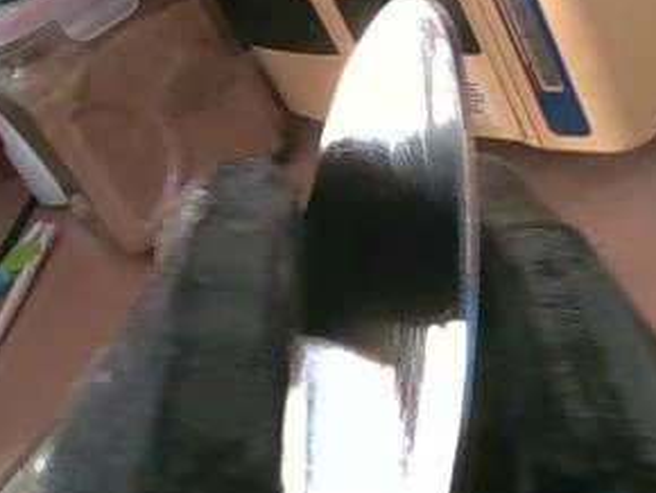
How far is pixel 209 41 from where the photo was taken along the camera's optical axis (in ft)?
1.425

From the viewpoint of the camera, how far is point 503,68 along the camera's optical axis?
1.047 feet

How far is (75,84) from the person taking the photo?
406mm

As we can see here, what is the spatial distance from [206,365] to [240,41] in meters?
0.402

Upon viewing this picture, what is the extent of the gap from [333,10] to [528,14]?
0.100 m

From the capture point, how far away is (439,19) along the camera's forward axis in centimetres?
9.2

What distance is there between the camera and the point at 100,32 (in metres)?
0.400

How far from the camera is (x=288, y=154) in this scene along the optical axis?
46.8 cm

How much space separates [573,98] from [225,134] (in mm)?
196

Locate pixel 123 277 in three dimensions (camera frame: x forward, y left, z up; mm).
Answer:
(471, 108, -15)

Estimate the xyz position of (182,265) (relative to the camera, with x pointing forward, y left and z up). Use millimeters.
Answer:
(76, 12, -1)

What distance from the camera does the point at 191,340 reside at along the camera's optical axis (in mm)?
68

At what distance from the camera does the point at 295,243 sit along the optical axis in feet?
0.269

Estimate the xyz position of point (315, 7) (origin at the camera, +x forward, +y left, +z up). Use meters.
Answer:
(0.376, 0.006, 0.102)

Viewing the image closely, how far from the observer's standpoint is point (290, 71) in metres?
0.436
